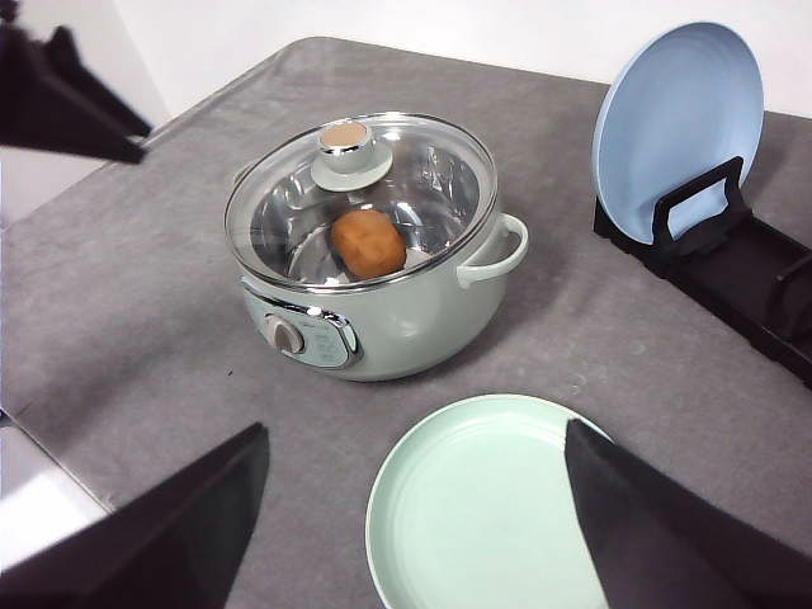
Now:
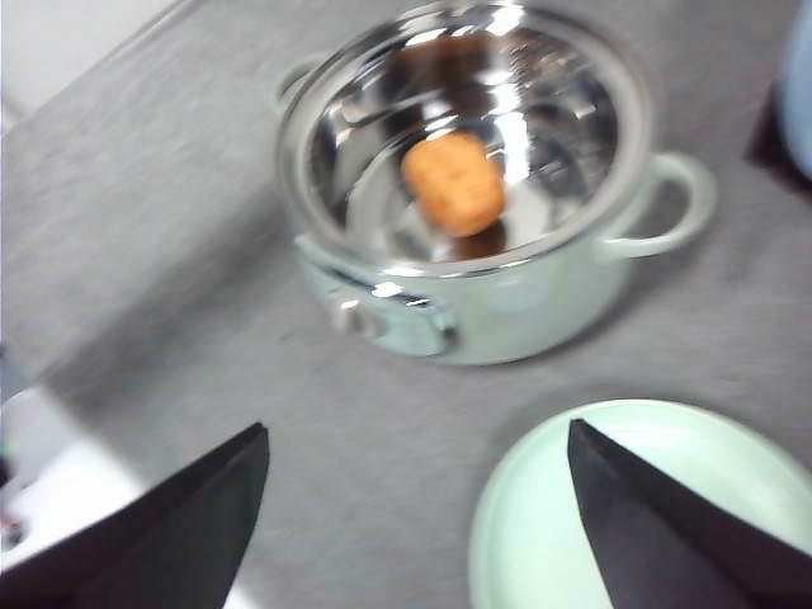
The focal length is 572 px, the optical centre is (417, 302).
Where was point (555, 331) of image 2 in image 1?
[436, 345]
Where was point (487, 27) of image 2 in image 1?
[386, 135]
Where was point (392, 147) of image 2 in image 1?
[324, 226]
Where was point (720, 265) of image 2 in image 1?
[569, 306]
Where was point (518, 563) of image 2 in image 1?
[406, 524]
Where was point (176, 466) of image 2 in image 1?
[132, 475]
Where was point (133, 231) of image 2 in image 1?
[111, 298]
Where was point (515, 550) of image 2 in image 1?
[404, 514]
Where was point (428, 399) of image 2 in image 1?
[344, 411]
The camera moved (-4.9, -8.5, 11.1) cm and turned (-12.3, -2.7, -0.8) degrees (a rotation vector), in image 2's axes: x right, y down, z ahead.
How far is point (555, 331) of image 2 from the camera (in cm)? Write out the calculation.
In image 1: (436, 345)
Lens distortion: small
With the camera's turn undone = (436, 345) rotated by (12.3, 2.7, 0.8) degrees = (464, 222)
Shift in y = 222 - 331 = -109 px
Pixels from centre = 222 - 302 = -80 px
Depth = (focal length * move down - pixels from centre * move ahead) / shift = (572 * (-8.5) - (-80) * 11.1) / (-109) = (-4862 - (-888)) / (-109) = -3974 / (-109) = 36.5 cm
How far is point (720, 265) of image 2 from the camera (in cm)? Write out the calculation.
In image 1: (569, 306)
Lens distortion: small
With the camera's turn undone = (569, 306) rotated by (12.3, 2.7, 0.8) degrees = (603, 183)
Shift in x = 603 - 720 = -117 px
Pixels from centre = 603 - 417 = 186 px
Depth = (focal length * move right - pixels from centre * move ahead) / shift = (572 * (-4.9) - 186 * 11.1) / (-117) = (-2802.8 - 2064.6) / (-117) = -4867.4 / (-117) = 41.6 cm
